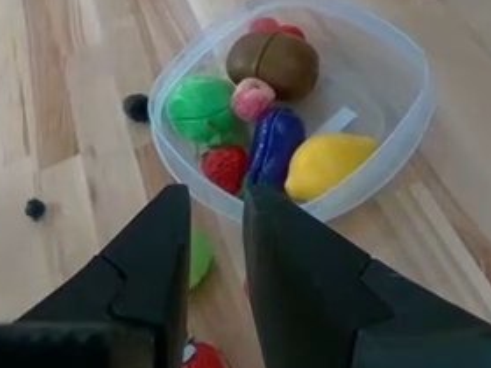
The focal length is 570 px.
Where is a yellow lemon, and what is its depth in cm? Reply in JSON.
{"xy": [332, 155], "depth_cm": 33.0}
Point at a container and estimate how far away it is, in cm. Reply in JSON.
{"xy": [374, 74], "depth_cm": 41.7}
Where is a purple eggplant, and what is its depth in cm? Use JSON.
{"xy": [281, 134], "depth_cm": 36.6}
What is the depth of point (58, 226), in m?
0.43
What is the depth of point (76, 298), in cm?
6.3
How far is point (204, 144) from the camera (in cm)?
39.0
